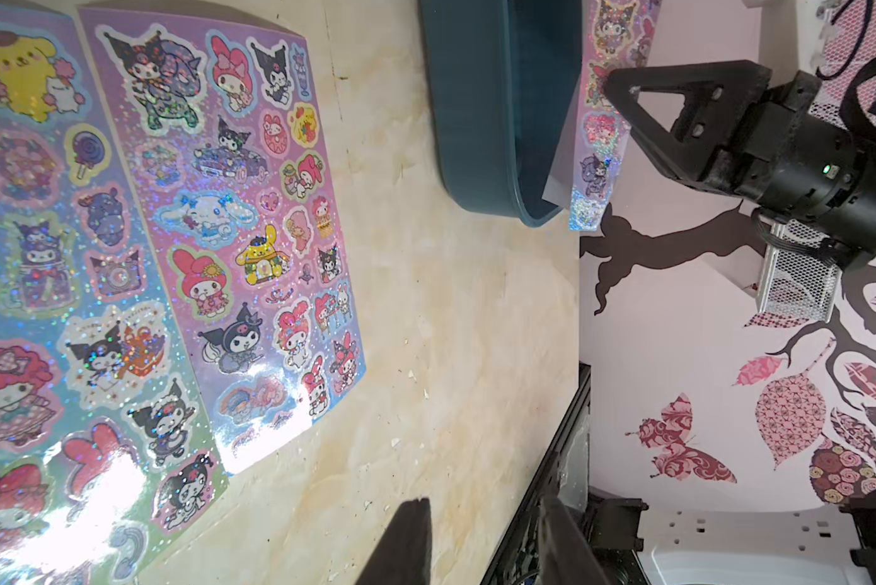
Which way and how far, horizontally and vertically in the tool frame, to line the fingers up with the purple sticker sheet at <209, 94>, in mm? left by 99 and up by 77
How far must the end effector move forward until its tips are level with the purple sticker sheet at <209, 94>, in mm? 107
